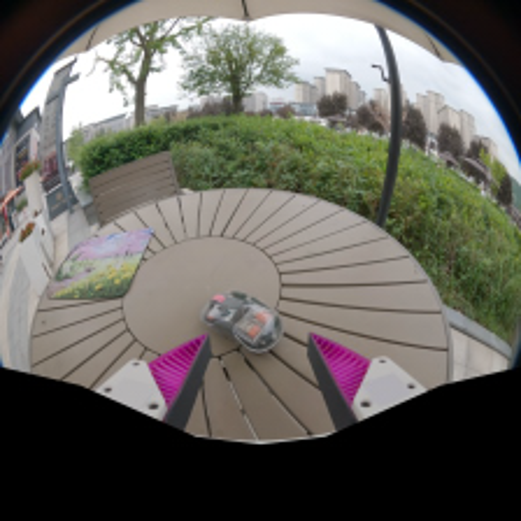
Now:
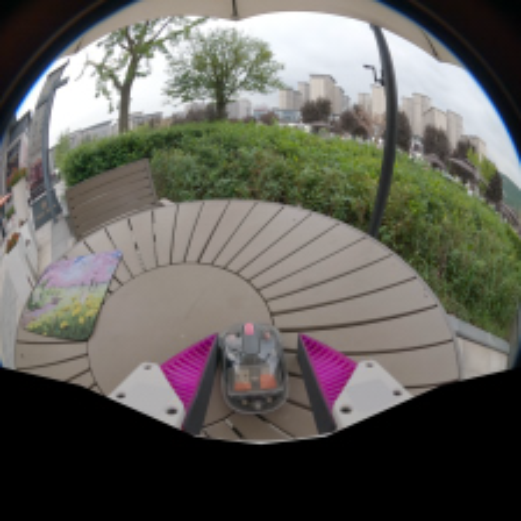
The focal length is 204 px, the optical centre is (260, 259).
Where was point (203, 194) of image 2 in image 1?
[222, 184]
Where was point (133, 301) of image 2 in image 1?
[166, 265]
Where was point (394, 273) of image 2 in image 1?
[389, 251]
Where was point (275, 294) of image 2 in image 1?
[284, 260]
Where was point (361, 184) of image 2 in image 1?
[373, 179]
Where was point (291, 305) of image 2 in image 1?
[297, 269]
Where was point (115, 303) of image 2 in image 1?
[149, 267]
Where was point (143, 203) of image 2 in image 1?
[162, 193]
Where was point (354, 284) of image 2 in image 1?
[351, 257]
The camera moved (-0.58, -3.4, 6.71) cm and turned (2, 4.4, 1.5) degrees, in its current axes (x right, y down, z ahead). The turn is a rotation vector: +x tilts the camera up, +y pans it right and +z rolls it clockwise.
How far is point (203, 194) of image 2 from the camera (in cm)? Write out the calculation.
Match in image 1: (222, 184)
Lens distortion: small
With the camera's turn undone = (222, 184) rotated by (-2, -4.4, -1.5) degrees = (204, 192)
Parallax in y = 192 − 194 = -2 px, too small to triangulate
Estimated depth ≈ 222.8 cm
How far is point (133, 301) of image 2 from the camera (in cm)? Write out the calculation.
Match in image 1: (166, 265)
Lens distortion: too large to triangulate
Estimated depth ≈ 24.5 cm
